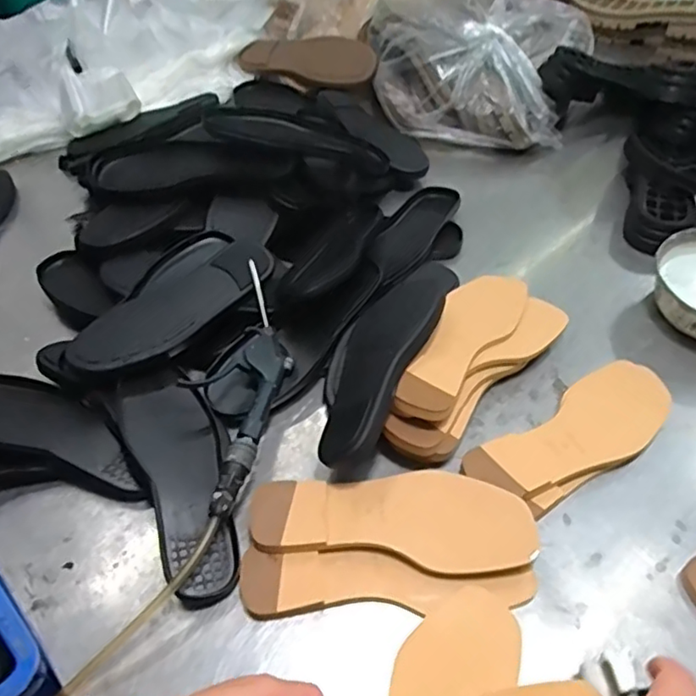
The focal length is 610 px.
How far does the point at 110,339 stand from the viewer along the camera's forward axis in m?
0.613

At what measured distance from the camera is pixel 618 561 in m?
0.529

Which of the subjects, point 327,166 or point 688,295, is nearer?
point 688,295

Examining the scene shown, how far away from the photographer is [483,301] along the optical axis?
0.673m

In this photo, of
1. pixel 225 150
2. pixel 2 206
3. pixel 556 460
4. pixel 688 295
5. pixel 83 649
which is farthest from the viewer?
pixel 2 206

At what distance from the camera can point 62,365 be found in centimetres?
62.2

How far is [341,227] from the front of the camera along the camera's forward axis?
77.8 cm

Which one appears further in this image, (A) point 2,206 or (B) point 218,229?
(A) point 2,206

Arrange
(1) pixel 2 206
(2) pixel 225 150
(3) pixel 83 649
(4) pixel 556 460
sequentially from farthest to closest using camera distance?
1. (1) pixel 2 206
2. (2) pixel 225 150
3. (4) pixel 556 460
4. (3) pixel 83 649

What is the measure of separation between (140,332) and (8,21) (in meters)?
1.152

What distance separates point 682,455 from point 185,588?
476 mm

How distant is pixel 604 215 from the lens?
0.815 meters

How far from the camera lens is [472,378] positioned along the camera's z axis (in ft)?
2.018

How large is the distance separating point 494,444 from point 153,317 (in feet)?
1.206

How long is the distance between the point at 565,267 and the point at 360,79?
50.3 centimetres

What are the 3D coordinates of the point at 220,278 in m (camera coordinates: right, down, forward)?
(-0.140, -0.076, 0.673)

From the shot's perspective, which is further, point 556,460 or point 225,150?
point 225,150

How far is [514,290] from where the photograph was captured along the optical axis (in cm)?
69.2

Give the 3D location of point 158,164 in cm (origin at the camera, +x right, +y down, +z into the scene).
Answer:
(-24.0, -23.3, 77.7)

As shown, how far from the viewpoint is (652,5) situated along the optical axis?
1.077 m

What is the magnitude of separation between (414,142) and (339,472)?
58.1cm

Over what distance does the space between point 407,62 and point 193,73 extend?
0.411 metres

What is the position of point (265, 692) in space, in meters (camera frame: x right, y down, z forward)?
(-0.049, 0.205, 0.364)
